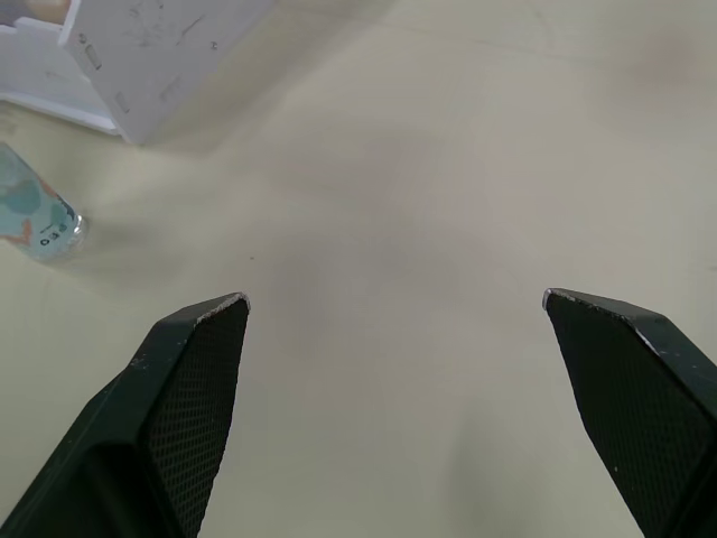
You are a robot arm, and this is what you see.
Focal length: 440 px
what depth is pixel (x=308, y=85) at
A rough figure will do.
10 inches

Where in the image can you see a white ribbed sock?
no white ribbed sock visible

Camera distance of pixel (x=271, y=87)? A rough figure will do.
10 inches

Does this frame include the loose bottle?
yep

